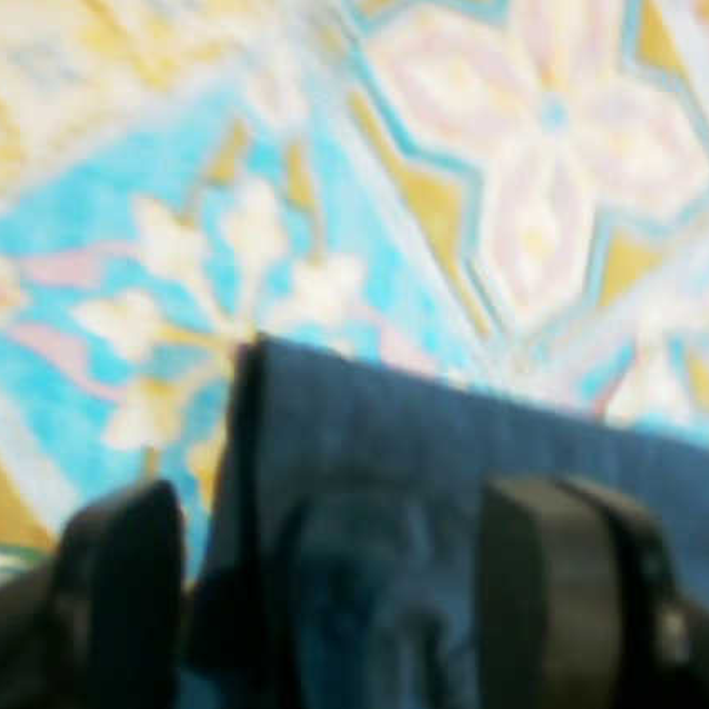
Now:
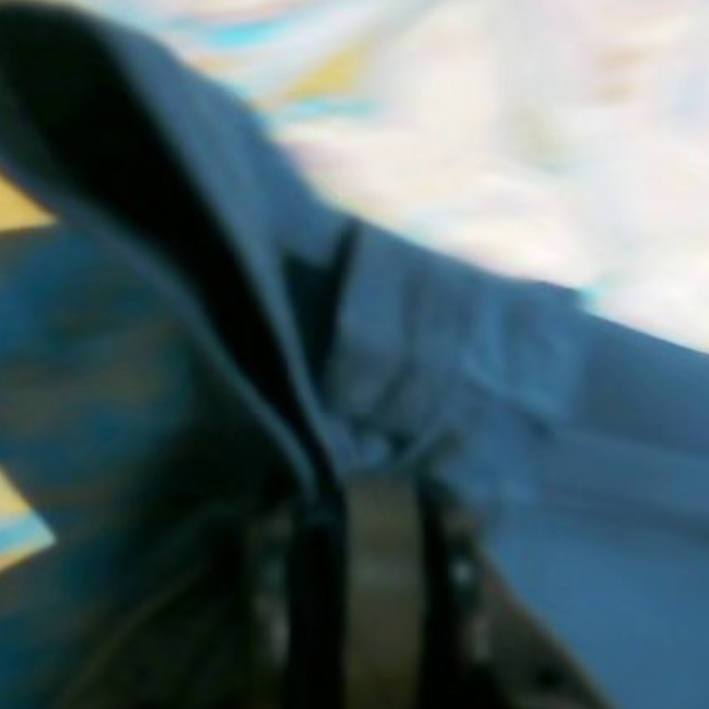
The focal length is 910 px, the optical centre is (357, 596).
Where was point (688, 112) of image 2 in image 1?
out of view
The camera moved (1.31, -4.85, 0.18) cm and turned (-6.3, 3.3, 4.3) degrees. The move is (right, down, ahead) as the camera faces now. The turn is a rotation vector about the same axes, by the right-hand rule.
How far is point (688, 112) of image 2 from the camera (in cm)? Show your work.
Same point in image 1: out of view, so can't triangulate
Depth ≈ 21.0 cm
